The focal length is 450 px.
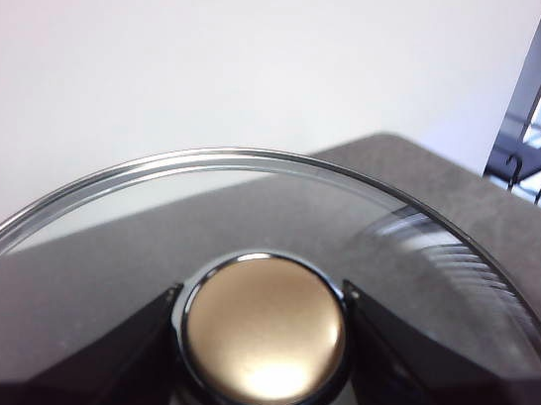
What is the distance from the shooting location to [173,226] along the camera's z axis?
0.726 metres

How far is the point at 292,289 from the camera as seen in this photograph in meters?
0.106

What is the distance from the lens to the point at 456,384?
0.077 m

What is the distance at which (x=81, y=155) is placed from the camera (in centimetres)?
72.2

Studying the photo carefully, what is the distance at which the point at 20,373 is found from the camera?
0.489 m

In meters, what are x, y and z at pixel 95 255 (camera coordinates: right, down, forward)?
(-0.258, 0.079, 0.661)

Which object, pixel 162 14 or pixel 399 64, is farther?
pixel 399 64

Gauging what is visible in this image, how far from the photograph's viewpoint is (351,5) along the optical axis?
35.54 inches

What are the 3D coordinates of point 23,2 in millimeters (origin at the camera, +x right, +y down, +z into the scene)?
(-312, -253, 565)

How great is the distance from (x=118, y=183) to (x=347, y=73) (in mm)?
871

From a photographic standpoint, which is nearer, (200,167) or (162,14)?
(200,167)

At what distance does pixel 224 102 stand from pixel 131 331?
77.0 centimetres

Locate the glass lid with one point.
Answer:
(236,200)

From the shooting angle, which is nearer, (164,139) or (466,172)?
(164,139)

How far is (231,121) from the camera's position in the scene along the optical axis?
86.9cm

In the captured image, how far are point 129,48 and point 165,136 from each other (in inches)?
6.60

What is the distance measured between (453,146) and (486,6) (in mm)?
443

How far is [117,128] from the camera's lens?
0.735 meters
